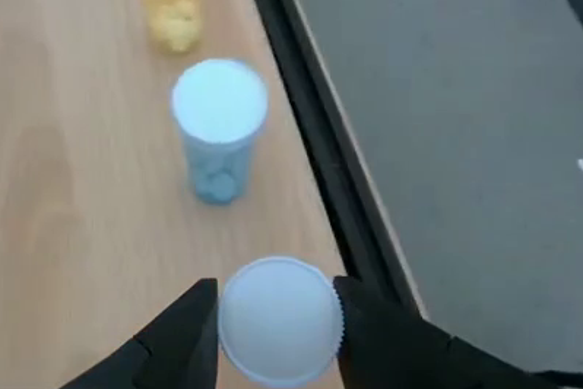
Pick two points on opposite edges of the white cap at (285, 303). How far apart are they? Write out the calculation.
Physical span ≈ 2.7 cm
Edge pixels: (259, 383), (300, 260)
Span in the image = √((300 − 259)² + (383 − 260)²) = 130 px
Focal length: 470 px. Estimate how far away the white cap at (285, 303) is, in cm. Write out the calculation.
Depth = focal length × physical span ÷ span in the image = 470 × 2.7 ÷ 130 = 9.8 cm
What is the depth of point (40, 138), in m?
0.196
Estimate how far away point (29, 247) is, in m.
0.183
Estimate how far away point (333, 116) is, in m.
0.228
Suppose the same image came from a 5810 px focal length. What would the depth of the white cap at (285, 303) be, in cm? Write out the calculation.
Depth = focal length × physical span ÷ span in the image = 5810 × 2.7 ÷ 130 = 120.7 cm
